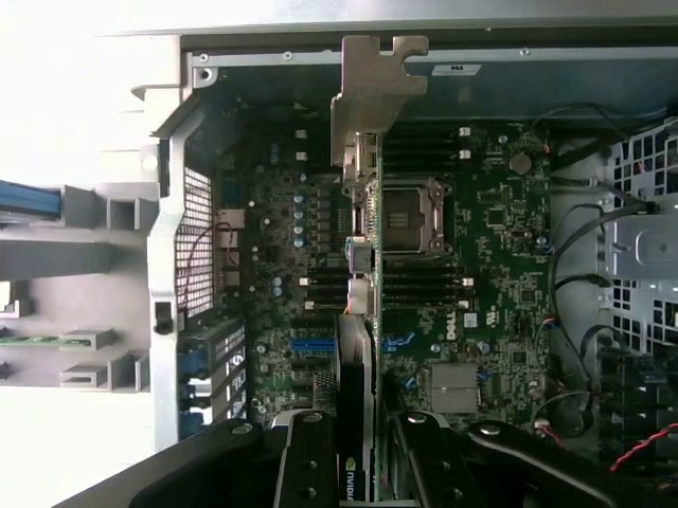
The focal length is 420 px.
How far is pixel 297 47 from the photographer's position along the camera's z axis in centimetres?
24.4

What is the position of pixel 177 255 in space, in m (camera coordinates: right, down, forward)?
(-0.098, -0.002, 0.253)

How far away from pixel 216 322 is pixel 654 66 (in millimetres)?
362

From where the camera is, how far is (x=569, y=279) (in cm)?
39.0

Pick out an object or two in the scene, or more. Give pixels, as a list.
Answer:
- gpu [367, 212]

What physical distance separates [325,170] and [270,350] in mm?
178

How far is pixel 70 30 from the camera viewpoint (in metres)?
0.42

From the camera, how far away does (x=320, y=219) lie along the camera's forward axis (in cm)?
39.0

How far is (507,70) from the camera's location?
0.904 feet

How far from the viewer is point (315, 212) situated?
0.39 m

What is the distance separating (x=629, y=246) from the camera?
1.006ft

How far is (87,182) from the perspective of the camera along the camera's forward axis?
417 millimetres

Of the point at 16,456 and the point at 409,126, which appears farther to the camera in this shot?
the point at 16,456

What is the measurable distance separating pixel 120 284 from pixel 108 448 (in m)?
0.17

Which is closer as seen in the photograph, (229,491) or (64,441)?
(229,491)

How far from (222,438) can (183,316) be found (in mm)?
186

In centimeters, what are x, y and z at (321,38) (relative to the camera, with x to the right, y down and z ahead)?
(-1.0, -12.9, 24.3)

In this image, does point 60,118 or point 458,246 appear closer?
point 458,246
